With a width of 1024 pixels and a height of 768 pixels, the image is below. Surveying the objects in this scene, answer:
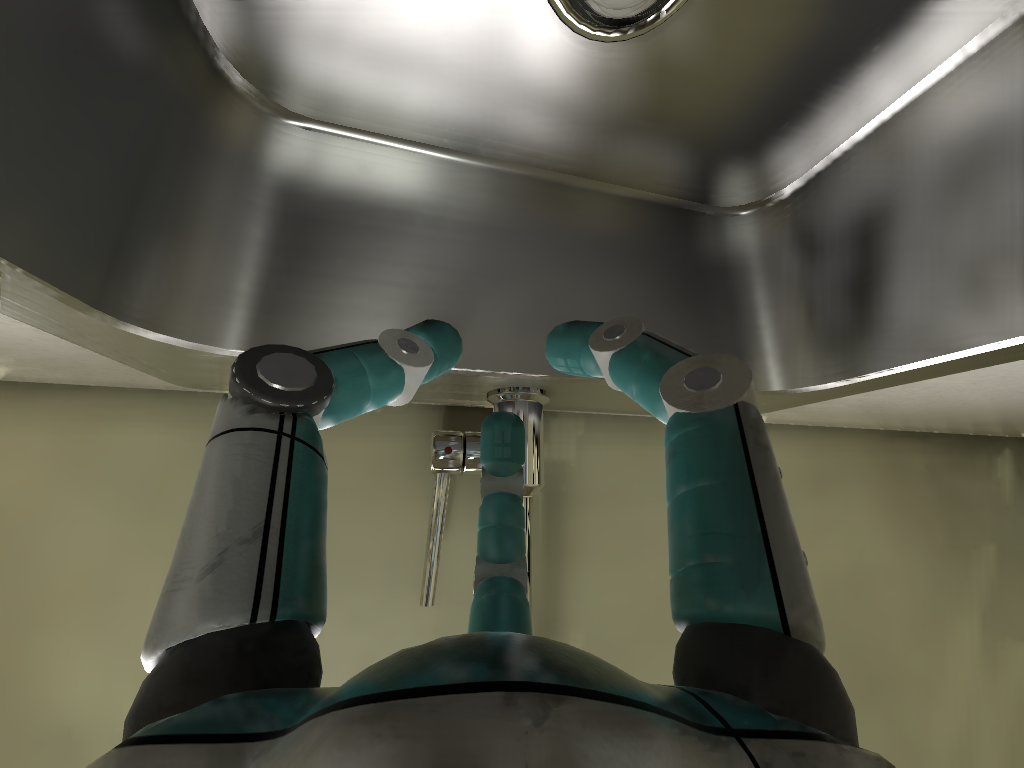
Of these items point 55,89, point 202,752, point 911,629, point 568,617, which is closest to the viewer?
point 202,752

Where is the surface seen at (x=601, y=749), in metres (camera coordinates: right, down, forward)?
(0.006, 0.023, 0.023)

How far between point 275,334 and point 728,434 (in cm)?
25.2

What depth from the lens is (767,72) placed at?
0.226m

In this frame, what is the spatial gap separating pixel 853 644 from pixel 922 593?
0.134m

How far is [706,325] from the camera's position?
31.3cm

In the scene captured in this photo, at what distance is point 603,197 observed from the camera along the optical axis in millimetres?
313

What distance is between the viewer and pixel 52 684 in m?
0.249

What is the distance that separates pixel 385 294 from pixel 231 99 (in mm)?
152

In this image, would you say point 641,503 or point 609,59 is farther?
point 641,503

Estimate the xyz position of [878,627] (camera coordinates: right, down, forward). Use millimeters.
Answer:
(421, 280, 419)

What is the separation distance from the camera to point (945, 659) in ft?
1.410

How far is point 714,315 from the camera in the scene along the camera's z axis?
1.040 ft

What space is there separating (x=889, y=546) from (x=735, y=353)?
385 millimetres

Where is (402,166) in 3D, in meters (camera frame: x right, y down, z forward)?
(-0.082, -0.163, 0.273)

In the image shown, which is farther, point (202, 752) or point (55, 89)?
point (55, 89)

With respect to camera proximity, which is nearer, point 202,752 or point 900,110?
point 202,752

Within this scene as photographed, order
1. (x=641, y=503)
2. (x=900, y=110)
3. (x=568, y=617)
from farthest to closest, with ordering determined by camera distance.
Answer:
(x=641, y=503)
(x=568, y=617)
(x=900, y=110)

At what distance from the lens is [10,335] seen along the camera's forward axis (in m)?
0.198

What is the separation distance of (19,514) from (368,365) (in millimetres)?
386

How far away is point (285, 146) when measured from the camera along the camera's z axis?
25.2 centimetres

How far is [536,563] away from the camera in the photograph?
34.6 centimetres

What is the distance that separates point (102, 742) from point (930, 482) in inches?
35.20
